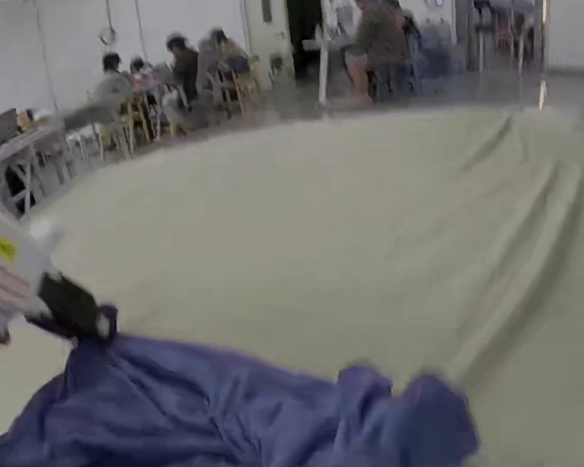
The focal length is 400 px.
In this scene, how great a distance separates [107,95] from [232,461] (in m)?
5.136

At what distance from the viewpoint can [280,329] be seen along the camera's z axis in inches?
15.22

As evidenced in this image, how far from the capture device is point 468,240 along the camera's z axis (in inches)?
17.51

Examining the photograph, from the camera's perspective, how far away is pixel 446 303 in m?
0.355

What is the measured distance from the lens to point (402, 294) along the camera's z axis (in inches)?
15.16

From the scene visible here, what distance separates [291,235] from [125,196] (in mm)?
627

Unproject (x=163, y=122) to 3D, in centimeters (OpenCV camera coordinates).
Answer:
(-172.4, -143.3, 504.3)

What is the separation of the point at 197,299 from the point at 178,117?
15.678ft

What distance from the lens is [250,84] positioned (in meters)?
5.750

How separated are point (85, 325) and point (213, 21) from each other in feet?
24.404

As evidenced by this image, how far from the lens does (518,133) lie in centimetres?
82.1

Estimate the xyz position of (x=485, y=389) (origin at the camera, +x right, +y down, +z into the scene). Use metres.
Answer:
(0.140, 0.116, 0.253)

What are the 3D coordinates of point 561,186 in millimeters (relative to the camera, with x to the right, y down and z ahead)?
(419, -92, 530)

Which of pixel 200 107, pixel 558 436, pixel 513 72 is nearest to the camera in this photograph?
pixel 558 436

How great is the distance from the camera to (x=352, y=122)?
3.822 feet

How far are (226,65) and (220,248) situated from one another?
4.924 metres

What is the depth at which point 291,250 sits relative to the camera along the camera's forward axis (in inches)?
20.62

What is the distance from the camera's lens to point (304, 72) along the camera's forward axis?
7129mm

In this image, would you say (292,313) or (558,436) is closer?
(558,436)

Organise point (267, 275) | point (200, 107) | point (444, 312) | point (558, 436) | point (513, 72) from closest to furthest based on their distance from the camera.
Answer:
1. point (558, 436)
2. point (444, 312)
3. point (267, 275)
4. point (200, 107)
5. point (513, 72)

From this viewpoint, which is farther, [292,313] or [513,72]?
[513,72]

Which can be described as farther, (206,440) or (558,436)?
(206,440)

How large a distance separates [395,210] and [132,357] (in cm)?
39.4
